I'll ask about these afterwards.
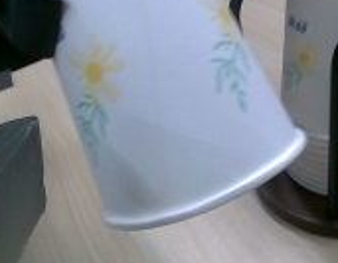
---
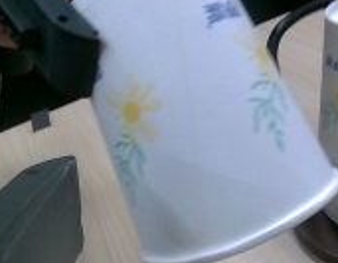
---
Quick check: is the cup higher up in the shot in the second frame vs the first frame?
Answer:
No.
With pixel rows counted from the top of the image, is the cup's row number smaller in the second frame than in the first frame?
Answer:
No.
